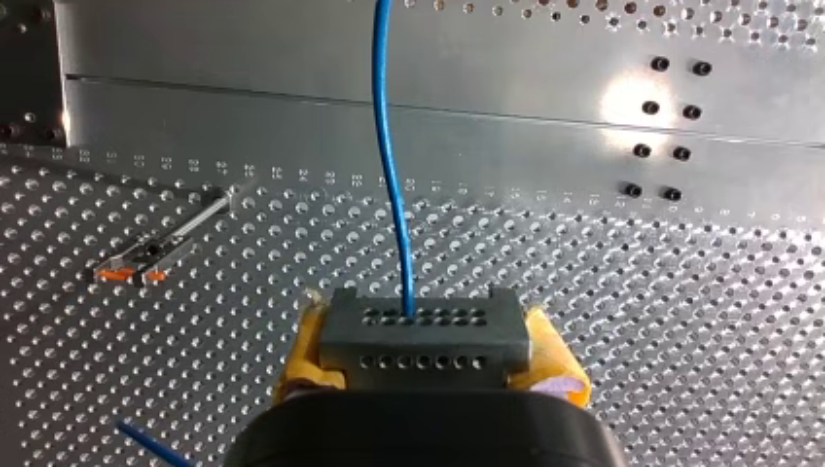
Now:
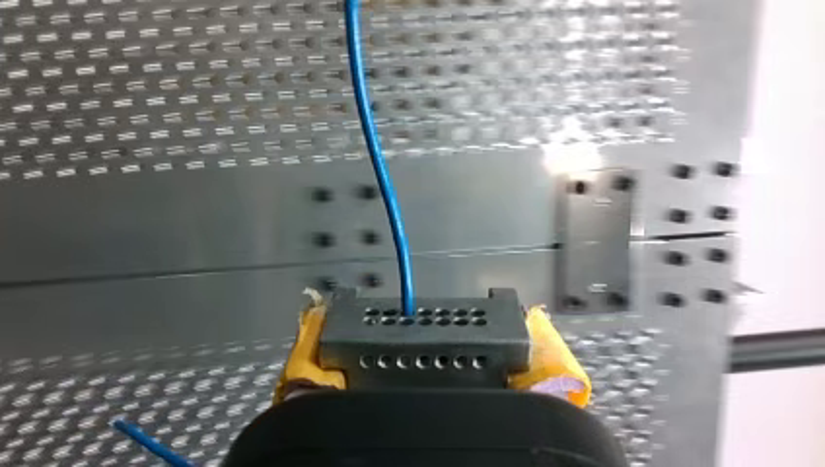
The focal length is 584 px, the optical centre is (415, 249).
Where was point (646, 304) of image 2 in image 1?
out of view
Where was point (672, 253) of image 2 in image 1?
out of view
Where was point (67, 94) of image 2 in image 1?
out of view
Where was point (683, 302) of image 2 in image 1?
out of view
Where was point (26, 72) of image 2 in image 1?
out of view
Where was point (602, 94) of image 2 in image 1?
out of view
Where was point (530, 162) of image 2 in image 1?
out of view
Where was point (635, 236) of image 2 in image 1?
out of view
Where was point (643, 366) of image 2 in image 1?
out of view
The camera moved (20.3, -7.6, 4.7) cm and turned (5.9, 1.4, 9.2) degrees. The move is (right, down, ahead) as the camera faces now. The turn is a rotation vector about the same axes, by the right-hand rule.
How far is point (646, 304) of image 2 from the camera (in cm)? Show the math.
Same point in image 1: out of view, so can't triangulate
Depth by eye ~ 41.4 cm
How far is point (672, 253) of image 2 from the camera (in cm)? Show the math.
Same point in image 1: out of view, so can't triangulate
Depth by eye ~ 40.8 cm
